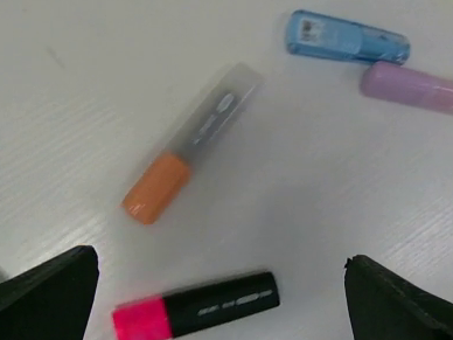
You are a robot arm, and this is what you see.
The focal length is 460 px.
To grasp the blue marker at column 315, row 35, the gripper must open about twenty-five millimetres.
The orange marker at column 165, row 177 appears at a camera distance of two hundred seventy-seven millimetres.
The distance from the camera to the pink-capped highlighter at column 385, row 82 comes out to two hundred ninety-six millimetres.
